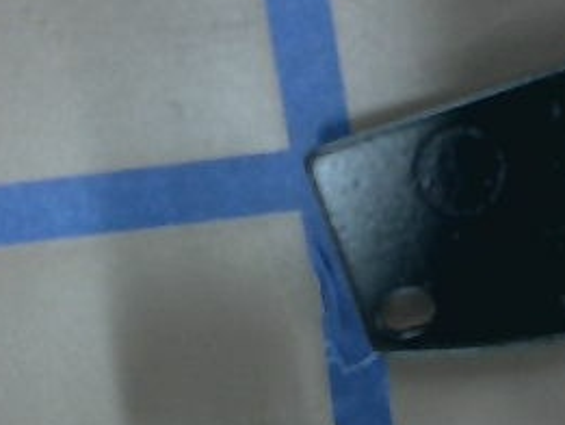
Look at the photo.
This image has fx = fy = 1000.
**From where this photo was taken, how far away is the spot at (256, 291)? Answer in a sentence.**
From where the picture was taken, the spot at (256, 291) is about 16.7 centimetres away.

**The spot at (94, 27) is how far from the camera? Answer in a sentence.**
The camera is separated from the spot at (94, 27) by 16.1 centimetres.

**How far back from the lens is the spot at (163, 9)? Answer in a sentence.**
The distance from the camera to the spot at (163, 9) comes out to 15.9 centimetres.

